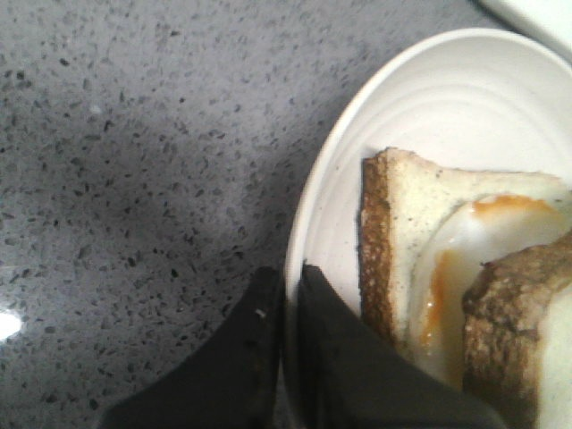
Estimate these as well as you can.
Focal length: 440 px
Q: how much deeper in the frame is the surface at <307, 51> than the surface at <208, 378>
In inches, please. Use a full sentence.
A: Compared with the surface at <208, 378>, the surface at <307, 51> is farther from the lens by 3.7 inches.
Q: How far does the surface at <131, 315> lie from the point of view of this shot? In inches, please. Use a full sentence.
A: The surface at <131, 315> appears at a camera distance of 5.0 inches.
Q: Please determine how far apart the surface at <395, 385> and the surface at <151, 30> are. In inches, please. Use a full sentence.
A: The distance from the surface at <395, 385> to the surface at <151, 30> is 4.8 inches.
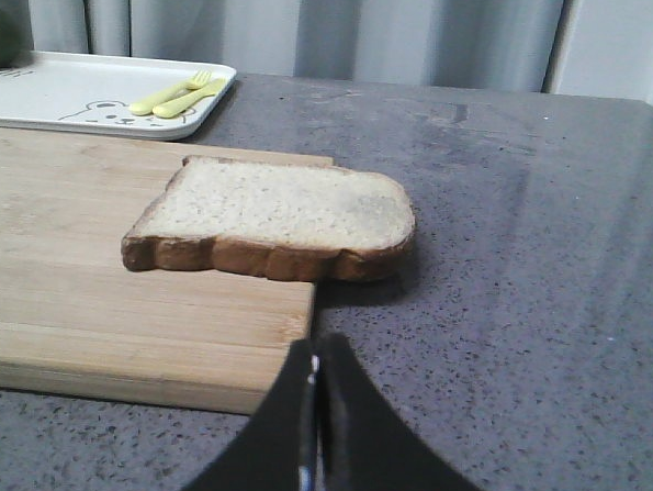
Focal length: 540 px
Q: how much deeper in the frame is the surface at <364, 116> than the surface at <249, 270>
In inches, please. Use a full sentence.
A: Compared with the surface at <249, 270>, the surface at <364, 116> is farther from the lens by 12.1 inches.
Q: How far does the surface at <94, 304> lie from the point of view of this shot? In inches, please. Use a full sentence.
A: The surface at <94, 304> appears at a camera distance of 8.9 inches.
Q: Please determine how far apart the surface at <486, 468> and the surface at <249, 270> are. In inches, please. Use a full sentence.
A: The distance from the surface at <486, 468> to the surface at <249, 270> is 5.0 inches.
